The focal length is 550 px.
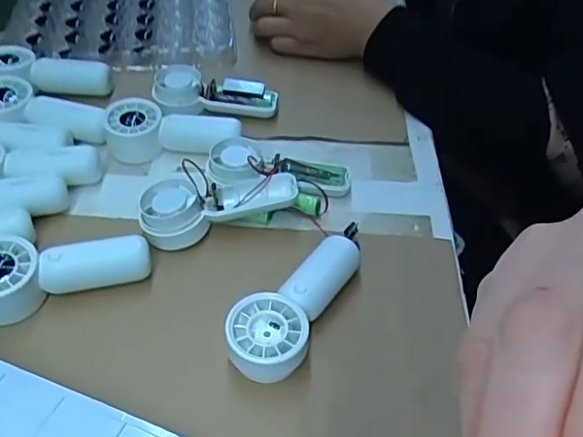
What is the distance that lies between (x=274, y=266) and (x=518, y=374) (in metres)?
0.286

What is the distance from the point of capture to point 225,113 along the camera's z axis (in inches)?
19.45

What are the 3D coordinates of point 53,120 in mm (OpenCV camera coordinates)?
(-195, -80, 453)

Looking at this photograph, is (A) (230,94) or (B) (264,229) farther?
(A) (230,94)

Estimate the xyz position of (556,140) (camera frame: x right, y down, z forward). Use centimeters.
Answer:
(20.5, -6.1, 42.8)

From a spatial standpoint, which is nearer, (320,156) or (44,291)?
(44,291)

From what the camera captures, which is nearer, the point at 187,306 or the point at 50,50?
the point at 187,306

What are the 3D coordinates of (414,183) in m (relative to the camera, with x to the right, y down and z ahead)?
(0.100, -0.029, 0.448)

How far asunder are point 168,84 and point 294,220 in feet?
0.597

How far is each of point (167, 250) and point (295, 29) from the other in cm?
27.9

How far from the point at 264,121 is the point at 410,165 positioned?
0.136 metres

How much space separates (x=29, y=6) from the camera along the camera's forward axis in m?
0.611

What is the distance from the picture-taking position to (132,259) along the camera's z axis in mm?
353

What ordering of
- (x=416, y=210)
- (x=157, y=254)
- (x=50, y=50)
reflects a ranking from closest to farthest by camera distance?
(x=157, y=254) < (x=416, y=210) < (x=50, y=50)

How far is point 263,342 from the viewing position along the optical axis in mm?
313

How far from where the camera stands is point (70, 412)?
285mm

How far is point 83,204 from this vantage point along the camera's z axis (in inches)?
16.73

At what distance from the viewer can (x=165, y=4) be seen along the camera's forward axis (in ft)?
2.008

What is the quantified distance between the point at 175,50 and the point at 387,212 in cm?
27.9

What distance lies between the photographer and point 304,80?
54.2 centimetres

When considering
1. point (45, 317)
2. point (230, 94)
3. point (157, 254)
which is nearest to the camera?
point (45, 317)

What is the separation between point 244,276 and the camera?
380mm

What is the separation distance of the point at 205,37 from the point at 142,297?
33.0 cm
